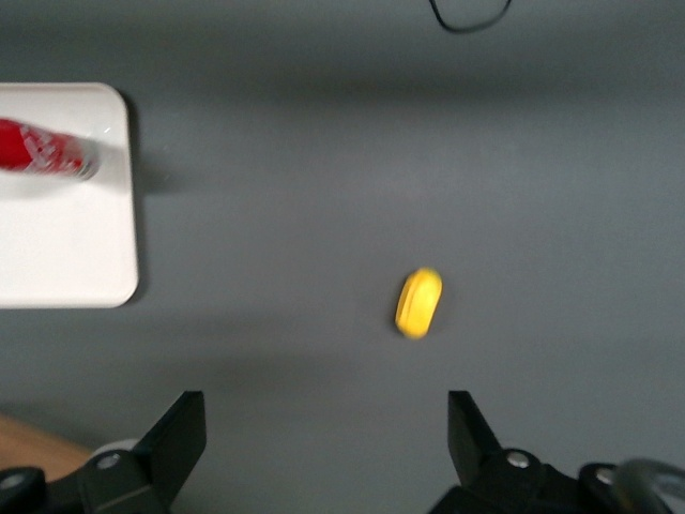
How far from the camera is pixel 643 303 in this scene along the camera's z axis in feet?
1.778

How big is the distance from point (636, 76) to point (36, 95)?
736 millimetres

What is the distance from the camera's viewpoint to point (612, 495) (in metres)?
0.083

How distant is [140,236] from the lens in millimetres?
514

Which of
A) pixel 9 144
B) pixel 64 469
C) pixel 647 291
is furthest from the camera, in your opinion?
pixel 647 291

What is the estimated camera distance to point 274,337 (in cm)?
53.3

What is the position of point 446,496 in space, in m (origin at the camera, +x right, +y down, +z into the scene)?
(0.019, 0.044, 0.076)

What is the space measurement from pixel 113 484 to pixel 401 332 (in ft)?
1.537

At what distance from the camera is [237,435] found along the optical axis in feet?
1.789

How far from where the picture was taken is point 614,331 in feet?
1.787

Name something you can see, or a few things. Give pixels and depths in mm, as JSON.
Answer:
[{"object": "tray", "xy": [64, 245], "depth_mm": 512}]

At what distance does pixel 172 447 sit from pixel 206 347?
17.41 inches

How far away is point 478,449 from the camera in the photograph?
104 millimetres

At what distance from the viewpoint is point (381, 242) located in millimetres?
523

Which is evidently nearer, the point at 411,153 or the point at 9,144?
the point at 9,144

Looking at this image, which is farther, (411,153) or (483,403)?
(483,403)

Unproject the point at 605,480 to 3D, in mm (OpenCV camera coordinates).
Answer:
(55, 47, 86)

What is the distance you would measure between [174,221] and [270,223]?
0.119m
